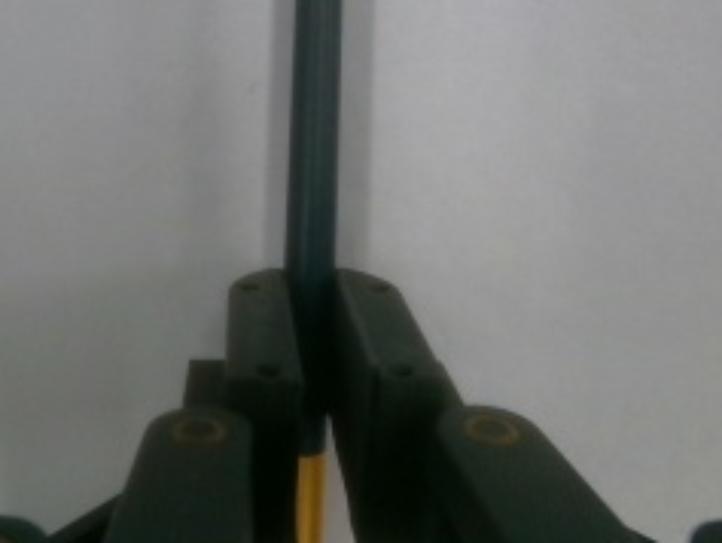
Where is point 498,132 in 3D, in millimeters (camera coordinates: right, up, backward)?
(25, 26, -132)

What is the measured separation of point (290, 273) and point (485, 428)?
0.153 ft

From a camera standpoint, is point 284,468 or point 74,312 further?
point 74,312

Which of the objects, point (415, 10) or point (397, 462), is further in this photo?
point (415, 10)

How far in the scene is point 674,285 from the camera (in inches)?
5.85

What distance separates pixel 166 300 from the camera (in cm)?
13.0

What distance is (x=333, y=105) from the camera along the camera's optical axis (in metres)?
0.11

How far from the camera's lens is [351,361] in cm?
8.7

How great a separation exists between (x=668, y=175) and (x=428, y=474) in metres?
0.09

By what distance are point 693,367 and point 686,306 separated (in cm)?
1.5

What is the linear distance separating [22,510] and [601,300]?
5.26 inches

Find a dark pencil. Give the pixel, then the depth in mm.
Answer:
(312, 96), 108 mm

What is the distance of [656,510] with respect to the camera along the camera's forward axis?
0.547 feet

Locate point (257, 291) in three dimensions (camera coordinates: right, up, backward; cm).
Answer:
(-1.5, -0.3, -9.7)

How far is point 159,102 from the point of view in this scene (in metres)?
0.12

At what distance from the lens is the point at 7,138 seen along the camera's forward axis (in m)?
0.12

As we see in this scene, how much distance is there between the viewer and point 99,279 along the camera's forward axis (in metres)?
0.13
